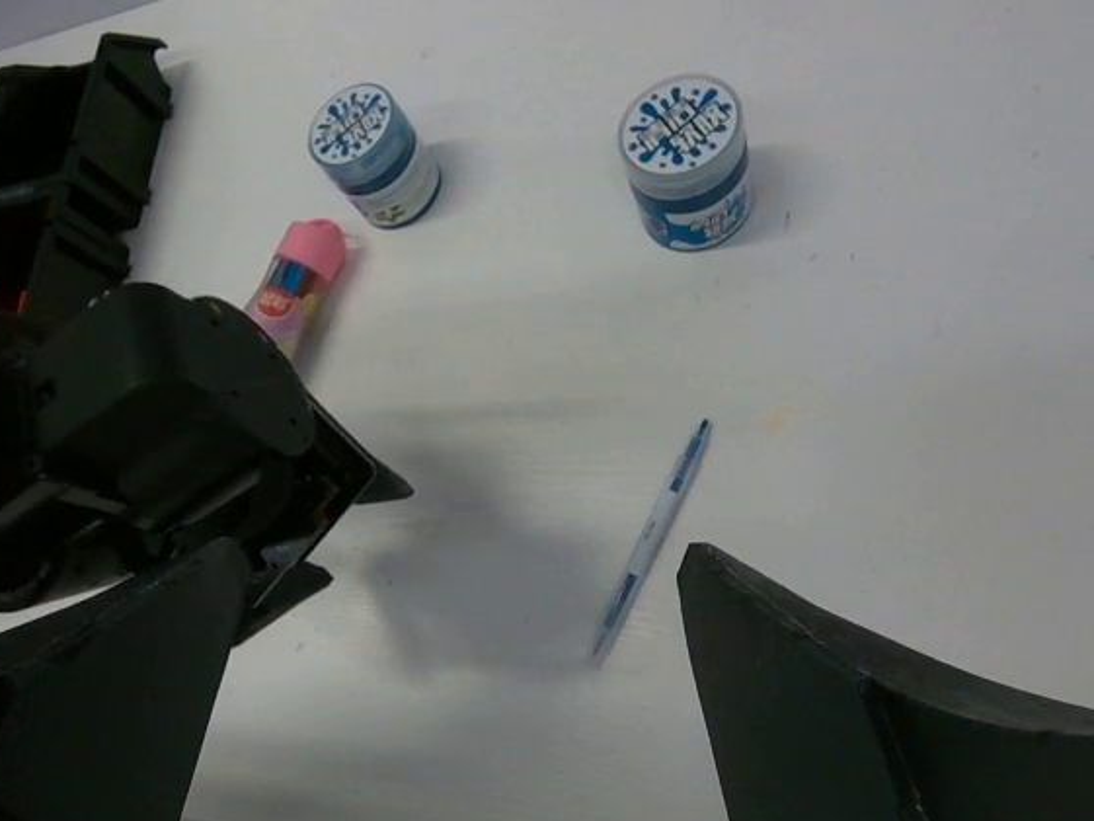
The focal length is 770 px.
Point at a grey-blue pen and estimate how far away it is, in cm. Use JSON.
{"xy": [658, 525], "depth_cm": 40.2}
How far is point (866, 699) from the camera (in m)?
0.08
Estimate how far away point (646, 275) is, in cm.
45.0
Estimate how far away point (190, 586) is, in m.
0.12
